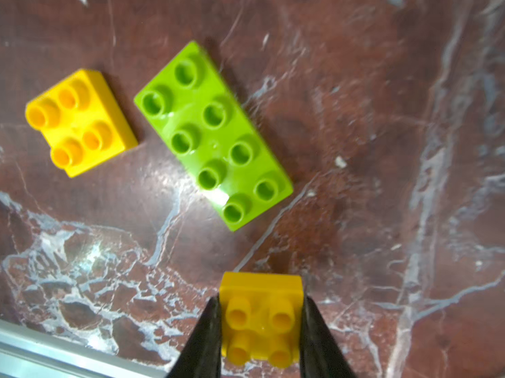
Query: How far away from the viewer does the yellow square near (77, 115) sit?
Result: 9 centimeters.
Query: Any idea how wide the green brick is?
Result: 3 centimeters.
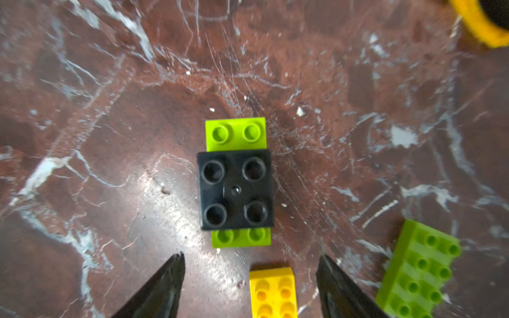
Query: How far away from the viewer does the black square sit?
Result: 7 centimeters.
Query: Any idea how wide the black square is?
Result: 3 centimeters.
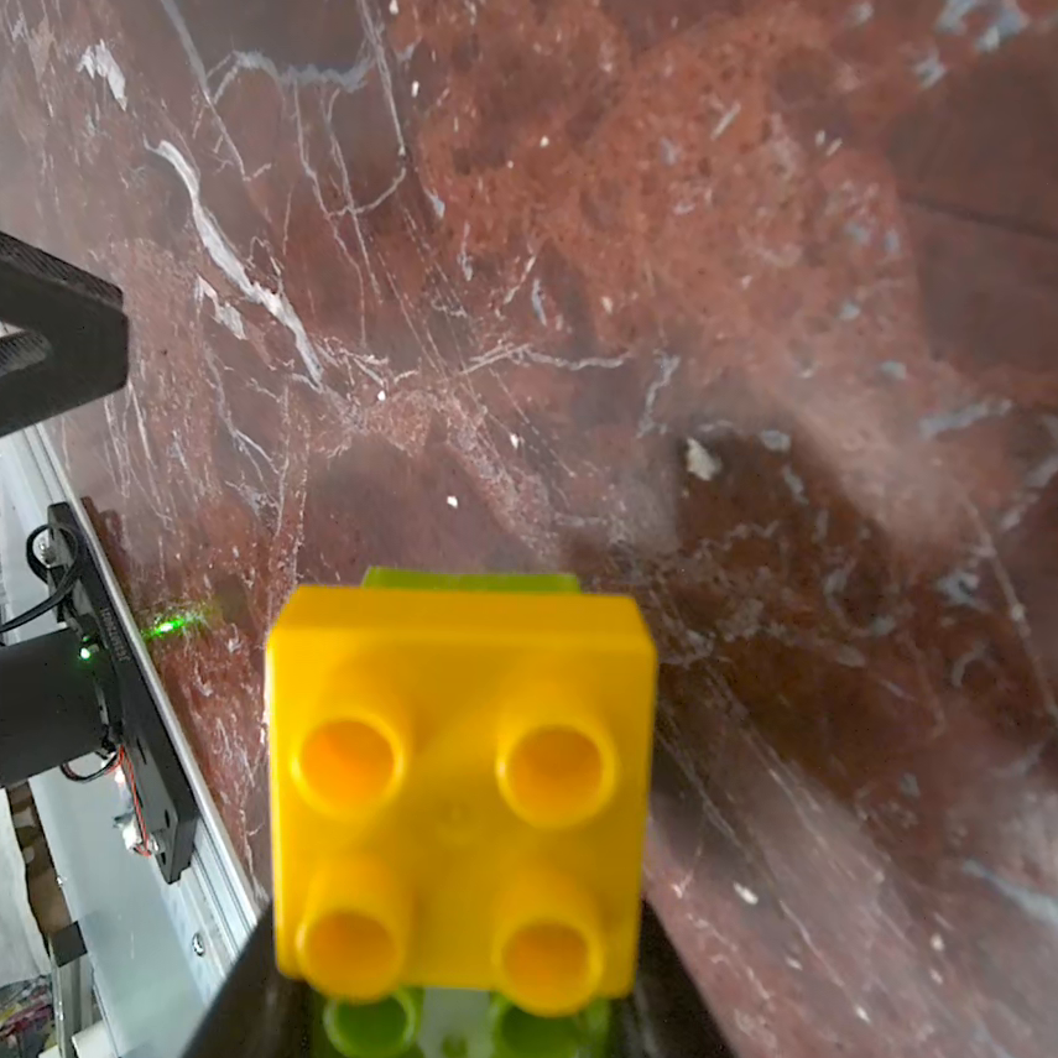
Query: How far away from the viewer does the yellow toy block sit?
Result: 7 centimeters.
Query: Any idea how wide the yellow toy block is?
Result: 3 centimeters.
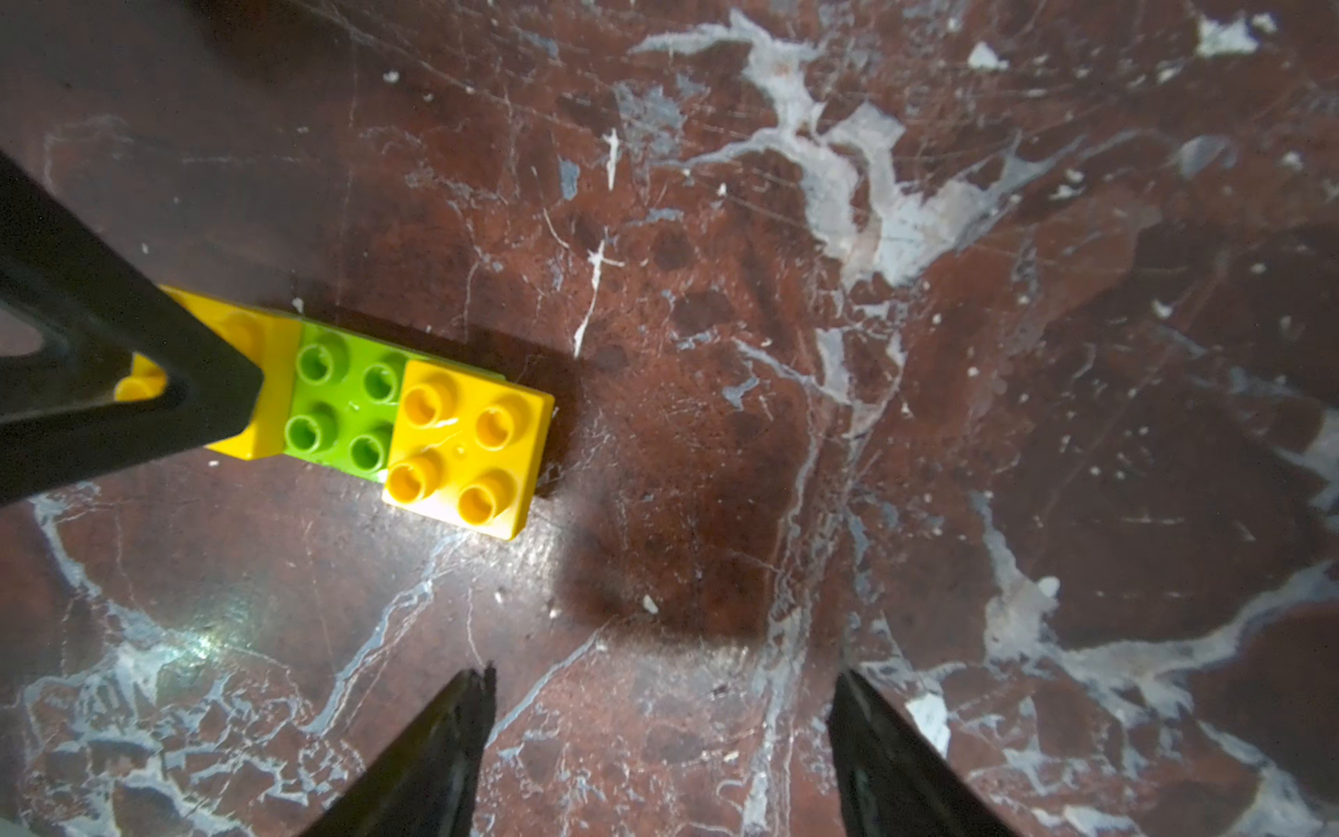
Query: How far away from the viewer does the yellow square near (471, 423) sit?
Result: 10 centimeters.
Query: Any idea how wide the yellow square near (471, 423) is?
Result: 3 centimeters.
